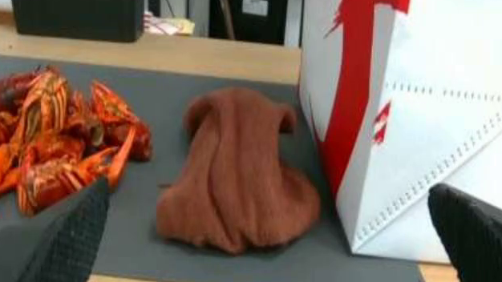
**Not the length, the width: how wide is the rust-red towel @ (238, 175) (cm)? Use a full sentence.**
Edge to edge, the rust-red towel @ (238, 175) spans 11.4 centimetres.

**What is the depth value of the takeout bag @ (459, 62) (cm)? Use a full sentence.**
From where the picture was taken, the takeout bag @ (459, 62) is about 24.7 centimetres away.

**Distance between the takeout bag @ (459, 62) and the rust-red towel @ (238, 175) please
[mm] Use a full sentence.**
The rust-red towel @ (238, 175) lies at a distance from the takeout bag @ (459, 62) of about 155 millimetres.

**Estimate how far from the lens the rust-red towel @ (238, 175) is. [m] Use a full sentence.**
The range from the camera to the rust-red towel @ (238, 175) is 0.288 metres.

